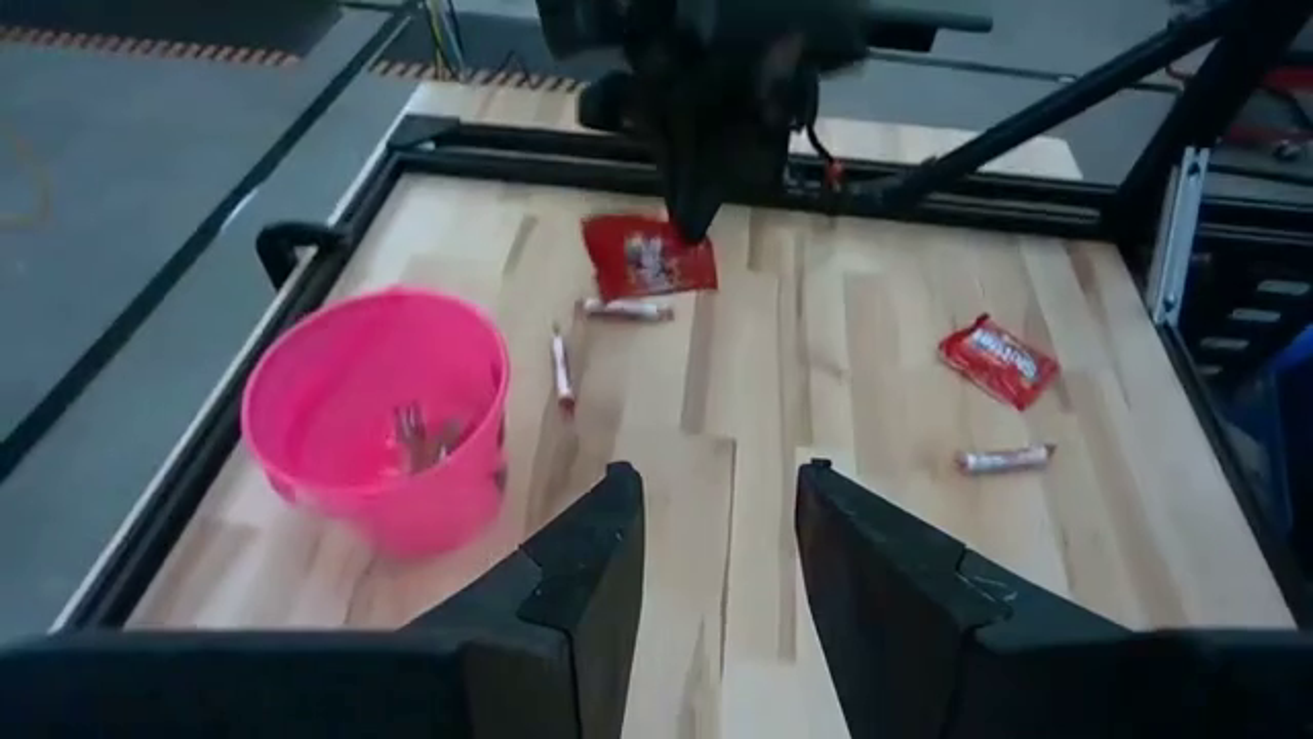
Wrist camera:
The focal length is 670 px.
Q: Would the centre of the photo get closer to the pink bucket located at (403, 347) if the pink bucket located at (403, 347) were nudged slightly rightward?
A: yes
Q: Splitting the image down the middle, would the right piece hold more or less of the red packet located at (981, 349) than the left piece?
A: more
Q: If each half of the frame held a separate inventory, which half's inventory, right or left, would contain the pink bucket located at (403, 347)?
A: left
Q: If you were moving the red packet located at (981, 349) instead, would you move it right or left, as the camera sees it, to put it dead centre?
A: left
